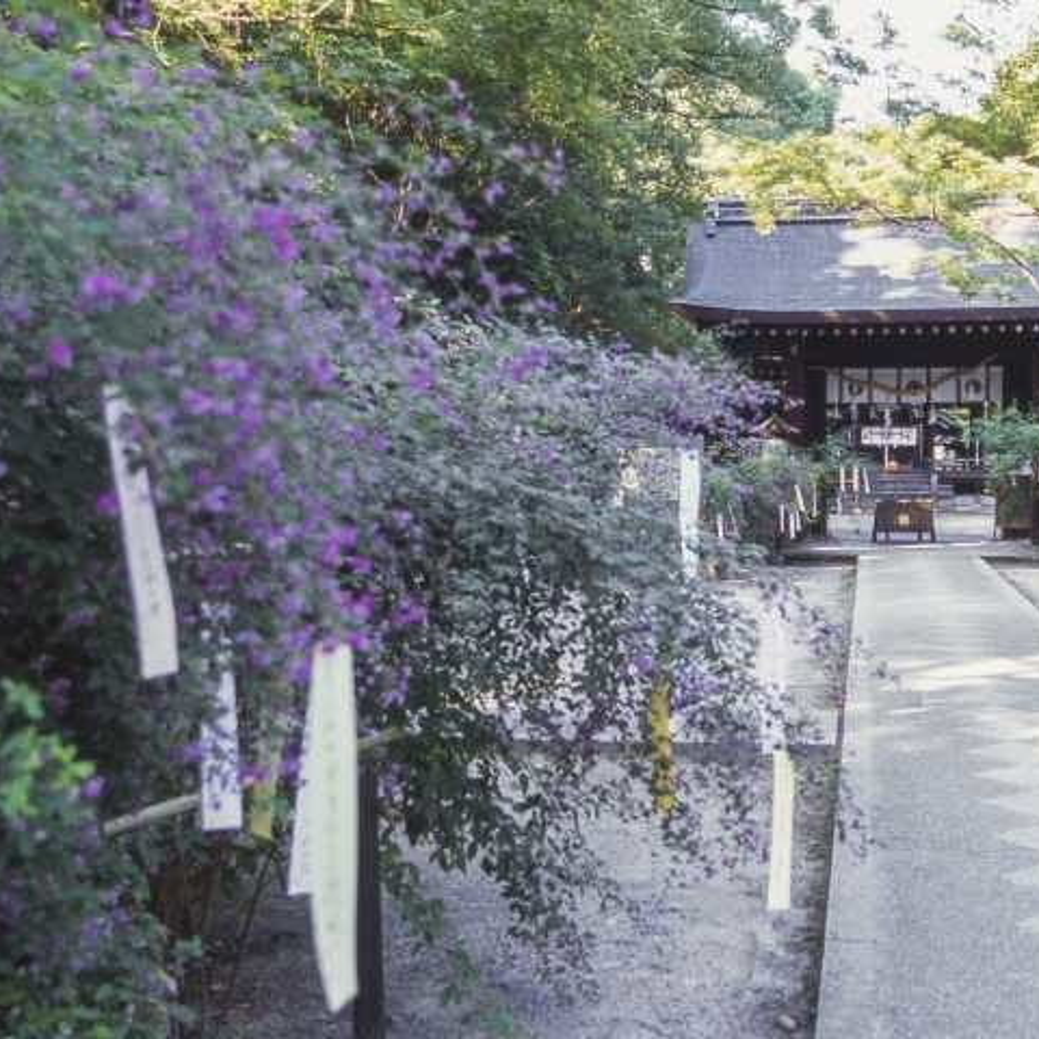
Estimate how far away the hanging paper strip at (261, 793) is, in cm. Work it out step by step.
Edge pixels: (269, 748), (259, 840)
Physical size ≈ 14.6 cm
Apparent size = √((269 − 259)² + (840 − 748)²) = 93 px
Focal length ≈ 1400 px
Distance = focal length × physical size / apparent size = 1400 × 14.6 / 93 = 219.8 cm
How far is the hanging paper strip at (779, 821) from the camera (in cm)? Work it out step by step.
Edge pixels: (785, 750), (777, 913)
Physical size ≈ 37.0 cm
Apparent size = √((785 − 777)² + (913 − 750)²) = 163 px
Distance = focal length × physical size / apparent size = 1400 × 37.0 / 163 = 317.8 cm
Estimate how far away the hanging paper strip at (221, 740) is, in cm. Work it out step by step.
Edge pixels: (222, 669), (222, 830)
Physical size ≈ 23.4 cm
Apparent size = 830 − 669 = 161 px
Distance = focal length × physical size / apparent size = 1400 × 23.4 / 161 = 203.5 cm
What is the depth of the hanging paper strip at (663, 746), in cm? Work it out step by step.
Edge pixels: (658, 679), (665, 814)
Physical size ≈ 31.1 cm
Apparent size = √((665 − 658)² + (814 − 679)²) = 135 px
Distance = focal length × physical size / apparent size = 1400 × 31.1 / 135 = 322.5 cm
